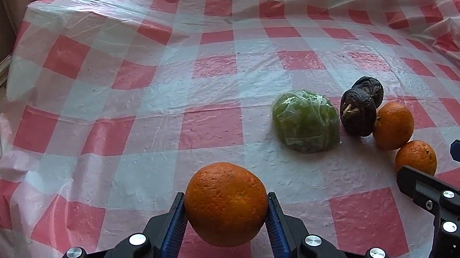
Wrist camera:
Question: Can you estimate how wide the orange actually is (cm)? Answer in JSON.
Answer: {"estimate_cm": 4.0}

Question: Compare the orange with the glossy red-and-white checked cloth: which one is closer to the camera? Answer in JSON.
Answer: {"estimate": "orange"}

